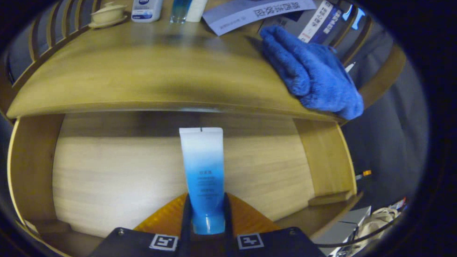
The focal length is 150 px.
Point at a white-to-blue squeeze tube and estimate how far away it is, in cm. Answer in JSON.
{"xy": [203, 170], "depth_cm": 12.7}
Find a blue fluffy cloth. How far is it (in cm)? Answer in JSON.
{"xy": [313, 74], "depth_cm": 13.1}
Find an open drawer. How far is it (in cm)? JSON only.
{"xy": [112, 175], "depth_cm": 16.9}
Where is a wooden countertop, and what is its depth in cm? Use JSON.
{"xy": [149, 76], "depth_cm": 12.8}
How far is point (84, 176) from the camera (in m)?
0.15
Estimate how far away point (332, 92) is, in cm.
13.4
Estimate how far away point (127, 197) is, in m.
0.16
